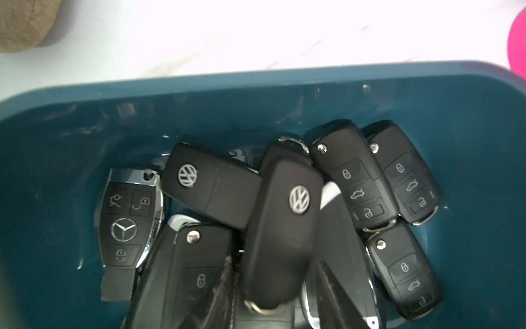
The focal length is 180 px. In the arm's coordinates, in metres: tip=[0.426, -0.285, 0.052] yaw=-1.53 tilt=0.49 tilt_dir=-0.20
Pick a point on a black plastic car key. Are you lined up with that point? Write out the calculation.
Black plastic car key: at (282, 227)
Going straight down, the gripper lands at: (267, 268)
Gap right in the picture ≈ 0.005 m
Gap up in the picture ≈ 0.024 m
Picture right, in the arm's axes = (cos(yaw), sin(yaw)) = (cos(-1.53), sin(-1.53)) = (0.041, -0.999)
Picture up, in the arm's axes = (-sin(yaw), cos(yaw)) = (0.999, 0.041)
Move = gap right · picture right + gap up · picture up = 0.005 · (0.041, -0.999) + 0.024 · (0.999, 0.041) = (0.024, -0.004) m
New position = tip + move = (0.426, -0.285) + (0.024, -0.004) = (0.450, -0.289) m
Distance to move = √(0.024² + (-0.004)²) = 0.024 m
Lined up (within 0.02 m)? 0.024 ≥ 0.02, so no
